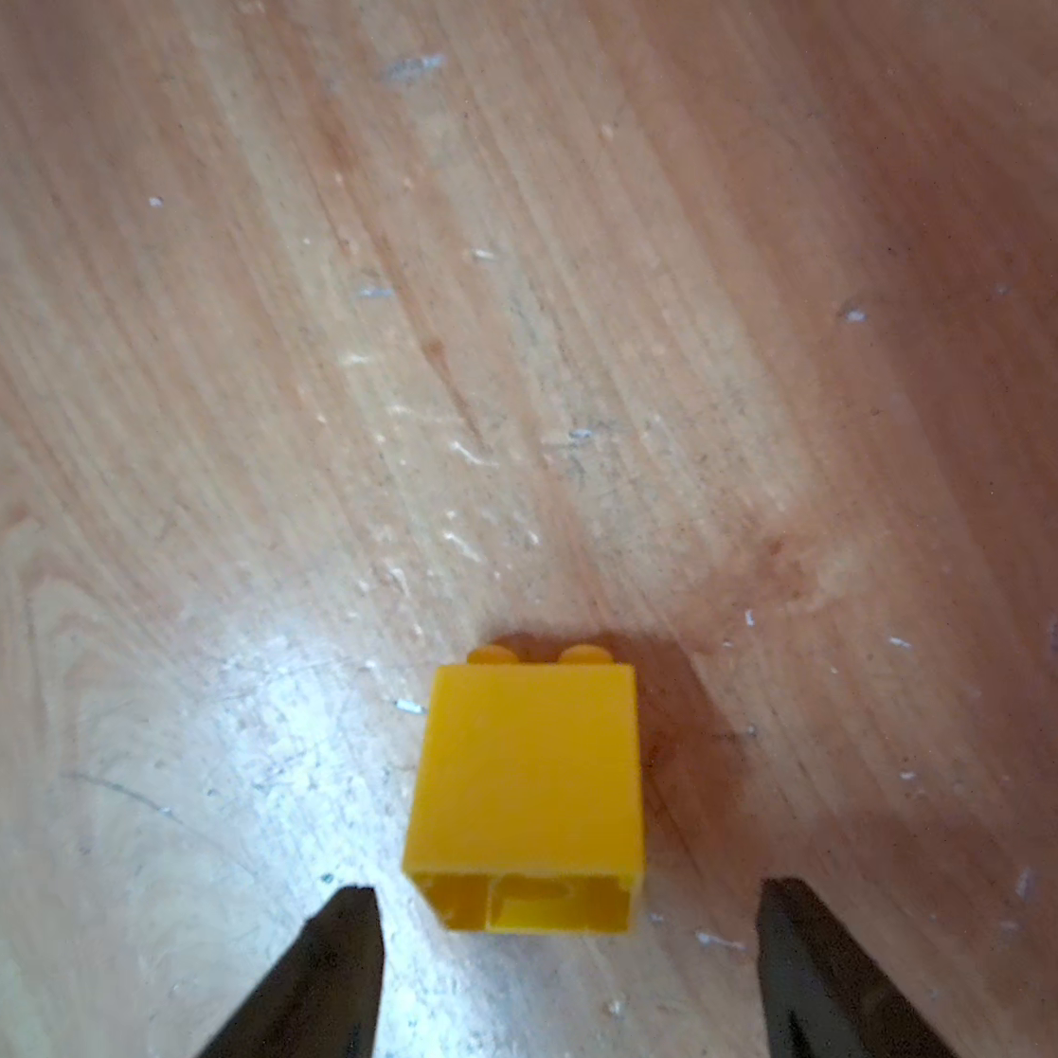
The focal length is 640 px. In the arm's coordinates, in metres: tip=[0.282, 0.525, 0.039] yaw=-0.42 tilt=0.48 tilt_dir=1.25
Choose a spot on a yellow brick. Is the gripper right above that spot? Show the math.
Yellow brick: pixel (524, 769)
Going straight down, the gripper lands at: (578, 857)
Offset right in the image ≈ -0.007 m
Offset up in the image ≈ 0.023 m
Image right, in the arm's axes = (cos(yaw), sin(yaw)) = (cos(-0.42), sin(-0.42)) = (0.913, -0.408)
Image up, in the arm's axes = (-sin(yaw), cos(yaw)) = (0.408, 0.913)
Move = offset right × image right + offset up × image up = -0.007 × (0.913, -0.408) + 0.023 × (0.408, 0.913) = (0.003, 0.024) m
New position = tip + move = (0.282, 0.525) + (0.003, 0.024) = (0.285, 0.549) m
Distance to move = √(0.003² + 0.024²) = 0.024 m
Lined up (within 0.02 m)? 0.024 ≥ 0.02, so no
